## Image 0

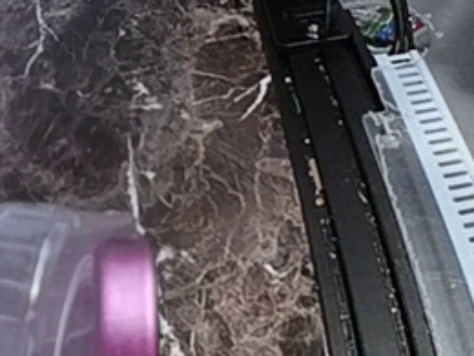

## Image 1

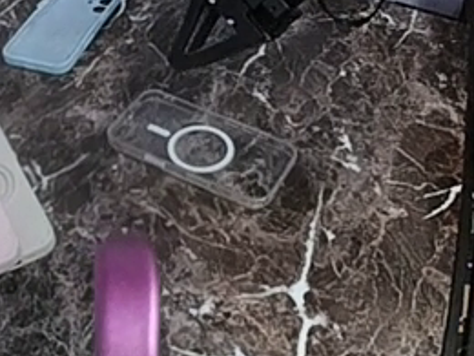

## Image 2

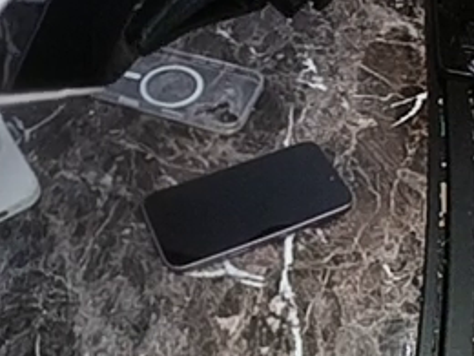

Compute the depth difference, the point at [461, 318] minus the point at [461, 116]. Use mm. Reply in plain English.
About -122 millimetres.

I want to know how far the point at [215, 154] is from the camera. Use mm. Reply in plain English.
494 millimetres, roughly.

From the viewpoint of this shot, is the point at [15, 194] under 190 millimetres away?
No.

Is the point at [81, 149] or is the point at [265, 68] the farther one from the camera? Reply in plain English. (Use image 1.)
The point at [265, 68] is further.

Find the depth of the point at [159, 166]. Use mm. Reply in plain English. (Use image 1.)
It's 507 millimetres away.

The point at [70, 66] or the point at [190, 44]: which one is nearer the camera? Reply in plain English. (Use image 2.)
The nearer one is the point at [70, 66].

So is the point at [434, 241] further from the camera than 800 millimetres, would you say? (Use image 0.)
No.

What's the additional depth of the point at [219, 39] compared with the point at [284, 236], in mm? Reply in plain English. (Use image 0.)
By about 161 millimetres.

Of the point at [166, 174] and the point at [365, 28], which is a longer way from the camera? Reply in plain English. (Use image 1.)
The more distant is the point at [365, 28].

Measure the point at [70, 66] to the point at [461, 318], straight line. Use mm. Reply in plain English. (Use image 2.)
Straight line: 317 millimetres.

